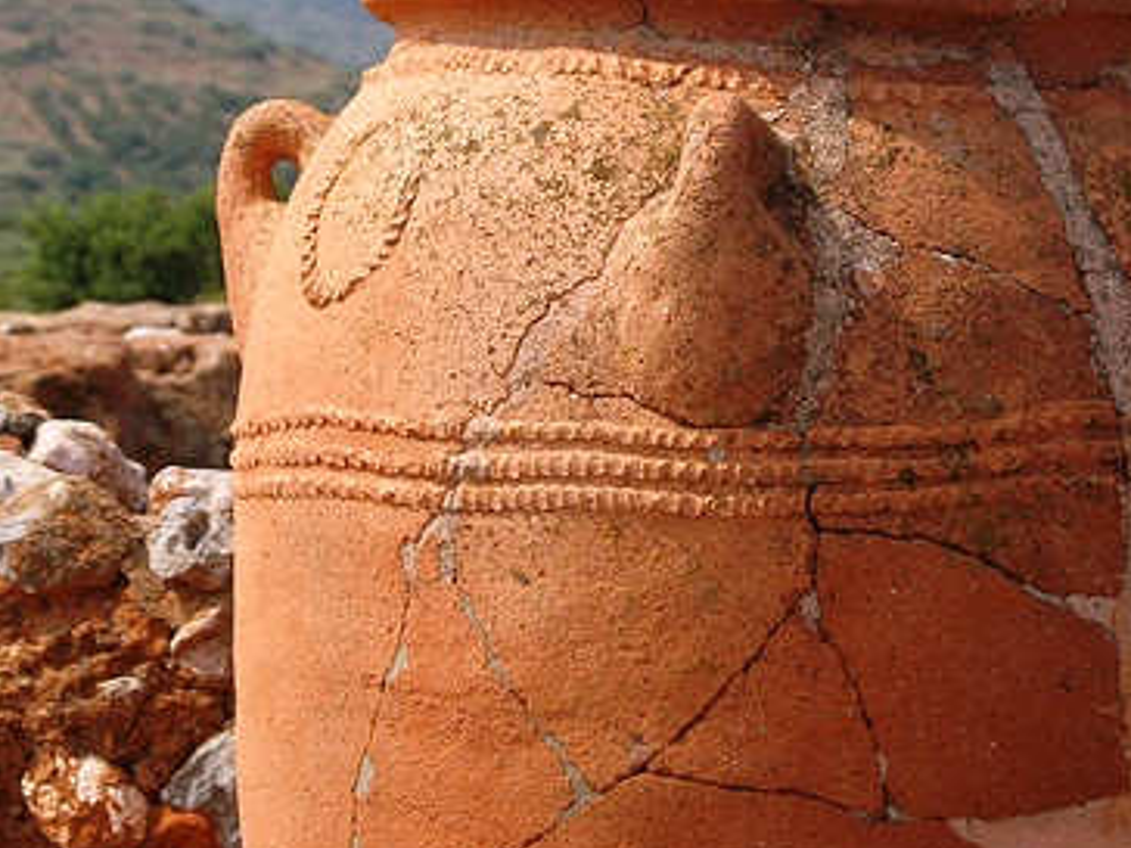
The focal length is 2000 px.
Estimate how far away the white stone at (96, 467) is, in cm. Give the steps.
Opposite edges: (36, 428), (148, 486)
Actual size ≈ 26.9 cm
Size in the image = √((148 - 36)² + (486 - 428)²) = 126 px
Distance from the camera = focal length × actual size / size in the image = 2000 × 26.9 / 126 = 427.0 cm
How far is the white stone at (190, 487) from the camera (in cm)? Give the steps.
Opposite edges: (149, 490), (231, 487)
Actual size ≈ 16.7 cm
Size in the image = √((231 - 149)² + (490 - 487)²) = 82 px
Distance from the camera = focal length × actual size / size in the image = 2000 × 16.7 / 82 = 407.3 cm
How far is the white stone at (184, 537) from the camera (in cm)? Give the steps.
Opposite edges: (190, 496), (190, 588)
Actual size ≈ 17.6 cm
Size in the image = 588 - 496 = 92 px
Distance from the camera = focal length × actual size / size in the image = 2000 × 17.6 / 92 = 382.6 cm
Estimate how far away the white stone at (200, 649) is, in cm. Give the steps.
Opposite edges: (210, 605), (210, 684)
Actual size ≈ 14.8 cm
Size in the image = 684 - 605 = 79 px
Distance from the camera = focal length × actual size / size in the image = 2000 × 14.8 / 79 = 374.7 cm
